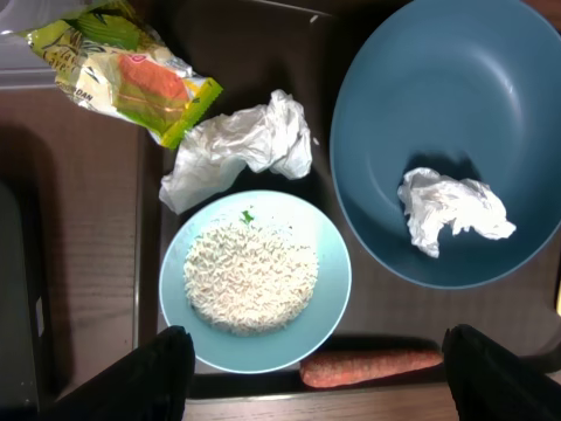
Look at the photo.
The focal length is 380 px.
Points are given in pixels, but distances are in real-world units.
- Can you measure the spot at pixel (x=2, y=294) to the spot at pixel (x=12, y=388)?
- approx. 67 mm
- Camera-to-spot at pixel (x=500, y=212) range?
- approx. 261 mm
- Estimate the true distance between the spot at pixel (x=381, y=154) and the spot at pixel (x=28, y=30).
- approx. 219 mm
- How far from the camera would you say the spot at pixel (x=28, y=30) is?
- approx. 158 mm
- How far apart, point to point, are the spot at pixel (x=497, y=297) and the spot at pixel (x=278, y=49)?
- approx. 282 mm
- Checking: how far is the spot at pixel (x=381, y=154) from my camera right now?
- approx. 285 mm
